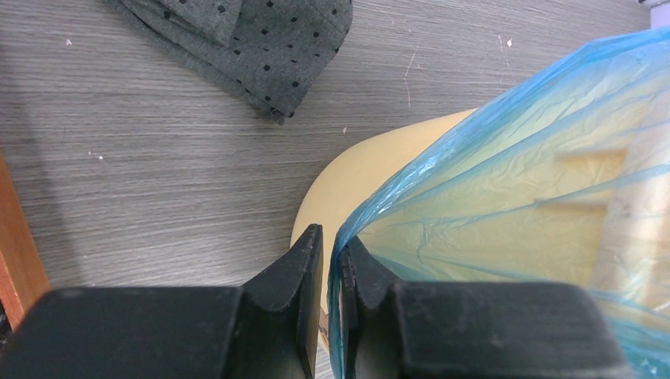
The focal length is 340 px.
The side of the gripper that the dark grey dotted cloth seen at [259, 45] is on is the left.
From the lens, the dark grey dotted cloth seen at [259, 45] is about 24 centimeters away.
